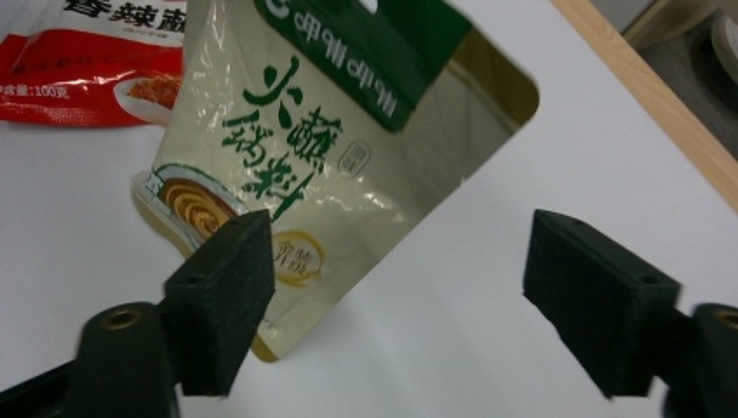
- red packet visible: YES
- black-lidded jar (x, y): Not in frame
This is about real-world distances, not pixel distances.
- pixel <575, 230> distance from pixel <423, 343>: 14.7 cm
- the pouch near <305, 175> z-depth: 15.4 cm
